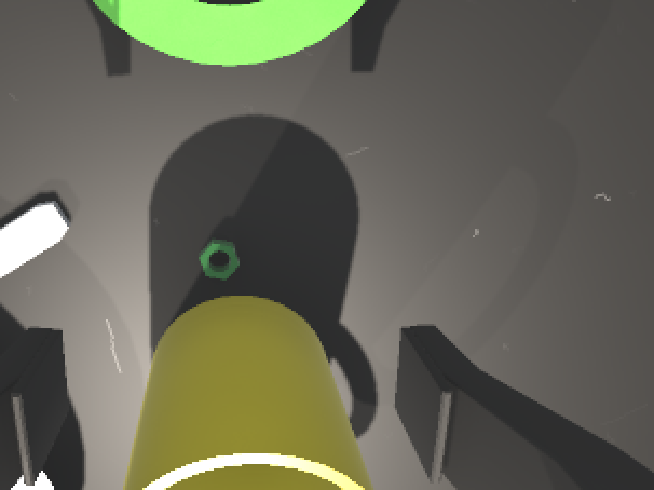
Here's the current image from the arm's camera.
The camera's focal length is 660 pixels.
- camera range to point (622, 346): 28.7 centimetres
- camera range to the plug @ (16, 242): 22.5 centimetres
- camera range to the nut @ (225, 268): 24.3 centimetres
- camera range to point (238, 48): 20.4 centimetres
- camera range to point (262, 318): 23.1 centimetres
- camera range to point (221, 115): 23.3 centimetres
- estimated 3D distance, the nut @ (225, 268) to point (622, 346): 18.4 centimetres
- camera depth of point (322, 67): 23.4 centimetres
